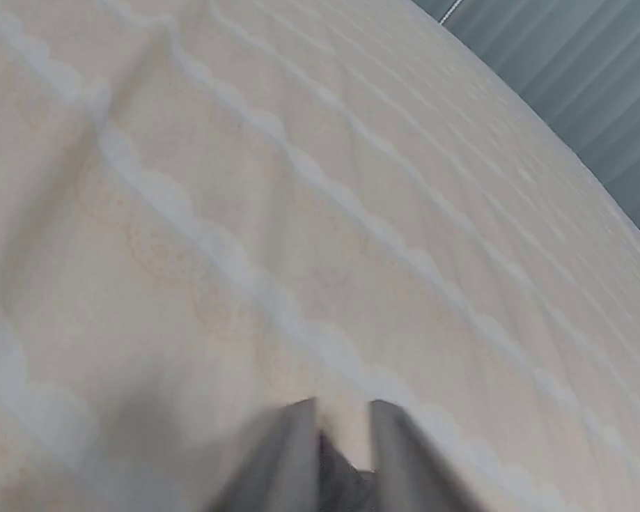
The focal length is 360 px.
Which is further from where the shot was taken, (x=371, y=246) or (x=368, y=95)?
(x=368, y=95)

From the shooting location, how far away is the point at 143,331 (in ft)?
0.338

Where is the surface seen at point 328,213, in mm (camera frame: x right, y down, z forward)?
(4, -21, 176)

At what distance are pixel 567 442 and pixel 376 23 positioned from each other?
55.3cm

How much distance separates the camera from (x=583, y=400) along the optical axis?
0.210 meters

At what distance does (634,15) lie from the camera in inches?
35.19

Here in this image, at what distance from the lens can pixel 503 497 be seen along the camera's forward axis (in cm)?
13.4

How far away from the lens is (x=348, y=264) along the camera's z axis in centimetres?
16.4

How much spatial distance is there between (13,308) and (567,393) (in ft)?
0.944

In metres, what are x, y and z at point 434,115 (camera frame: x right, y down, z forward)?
(0.120, -0.147, 0.349)

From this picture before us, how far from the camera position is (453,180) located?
277mm

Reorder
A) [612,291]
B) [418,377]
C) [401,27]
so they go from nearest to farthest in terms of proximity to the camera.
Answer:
[418,377] → [612,291] → [401,27]

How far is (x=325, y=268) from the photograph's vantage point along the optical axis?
156 mm

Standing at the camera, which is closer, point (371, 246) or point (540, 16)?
point (371, 246)

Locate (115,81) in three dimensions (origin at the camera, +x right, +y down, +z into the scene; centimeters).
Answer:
(-9.4, -7.8, 14.1)

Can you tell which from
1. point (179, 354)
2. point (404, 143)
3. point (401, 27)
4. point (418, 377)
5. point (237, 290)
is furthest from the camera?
point (401, 27)

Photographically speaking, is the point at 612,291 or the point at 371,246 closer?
the point at 371,246

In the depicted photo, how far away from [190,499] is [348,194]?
0.154 meters

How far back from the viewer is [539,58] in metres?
1.165

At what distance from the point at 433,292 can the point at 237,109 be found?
144mm

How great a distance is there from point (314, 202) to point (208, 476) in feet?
0.409

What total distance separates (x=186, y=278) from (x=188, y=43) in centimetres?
15.7

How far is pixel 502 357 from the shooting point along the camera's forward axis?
0.187 metres
